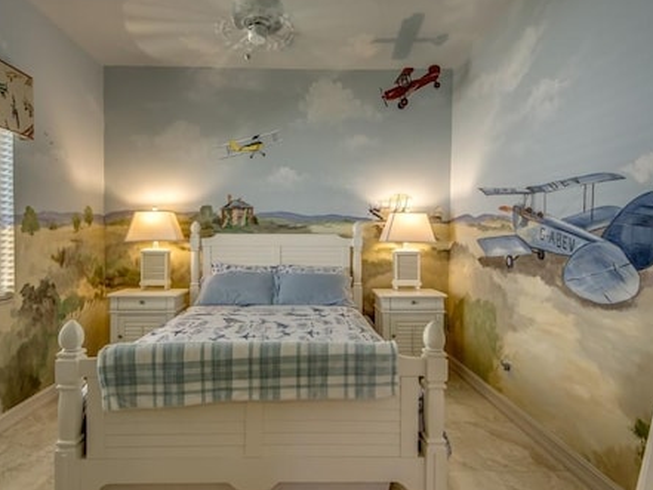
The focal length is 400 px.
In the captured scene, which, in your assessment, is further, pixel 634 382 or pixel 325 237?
pixel 325 237

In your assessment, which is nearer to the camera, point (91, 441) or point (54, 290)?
point (91, 441)

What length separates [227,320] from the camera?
2.66 meters

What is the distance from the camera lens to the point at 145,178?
3675 mm

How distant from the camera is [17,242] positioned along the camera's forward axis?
2515 mm

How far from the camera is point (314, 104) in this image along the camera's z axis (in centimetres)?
379

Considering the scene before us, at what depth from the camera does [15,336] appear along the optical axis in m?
2.47

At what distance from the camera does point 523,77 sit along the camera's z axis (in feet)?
9.12

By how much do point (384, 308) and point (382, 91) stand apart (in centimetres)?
200

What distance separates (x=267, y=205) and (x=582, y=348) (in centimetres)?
263

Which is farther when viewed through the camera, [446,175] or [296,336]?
[446,175]

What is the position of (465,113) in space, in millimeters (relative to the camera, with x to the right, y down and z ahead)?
(1192, -1139, 3656)

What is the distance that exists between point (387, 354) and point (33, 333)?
8.32 feet

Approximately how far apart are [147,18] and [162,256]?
189cm

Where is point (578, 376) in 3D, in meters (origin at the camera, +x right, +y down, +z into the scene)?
(1.32, 0.70, 2.21)

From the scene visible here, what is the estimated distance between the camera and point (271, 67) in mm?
3714

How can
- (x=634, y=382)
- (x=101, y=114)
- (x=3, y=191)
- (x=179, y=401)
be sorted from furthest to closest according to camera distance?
(x=101, y=114)
(x=3, y=191)
(x=634, y=382)
(x=179, y=401)

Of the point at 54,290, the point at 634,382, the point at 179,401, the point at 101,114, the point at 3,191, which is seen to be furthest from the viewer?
the point at 101,114

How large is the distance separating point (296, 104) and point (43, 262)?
2502 millimetres

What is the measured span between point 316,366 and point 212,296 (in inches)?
70.3

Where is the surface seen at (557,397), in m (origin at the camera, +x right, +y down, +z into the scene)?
(1.30, 0.87, 2.36)

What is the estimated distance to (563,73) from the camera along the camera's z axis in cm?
240

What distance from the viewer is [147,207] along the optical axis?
369 centimetres
